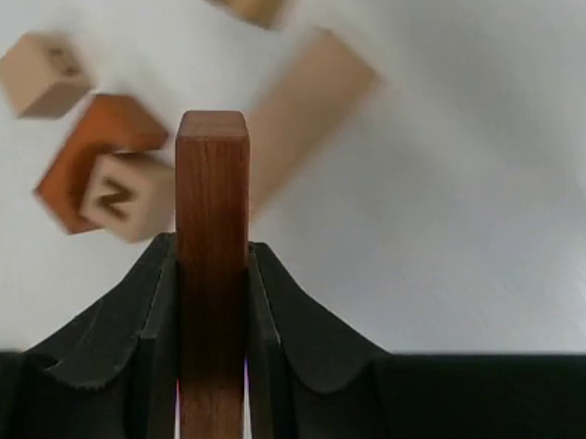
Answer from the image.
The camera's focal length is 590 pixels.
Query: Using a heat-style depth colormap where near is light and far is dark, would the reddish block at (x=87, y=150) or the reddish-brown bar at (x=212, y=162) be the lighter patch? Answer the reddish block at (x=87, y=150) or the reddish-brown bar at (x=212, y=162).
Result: the reddish-brown bar
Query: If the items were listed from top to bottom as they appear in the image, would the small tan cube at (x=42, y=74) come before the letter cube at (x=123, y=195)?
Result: yes
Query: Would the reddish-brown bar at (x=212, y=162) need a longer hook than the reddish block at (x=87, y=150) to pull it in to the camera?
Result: no
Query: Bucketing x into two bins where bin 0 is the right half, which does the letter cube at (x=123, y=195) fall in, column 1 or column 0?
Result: column 1
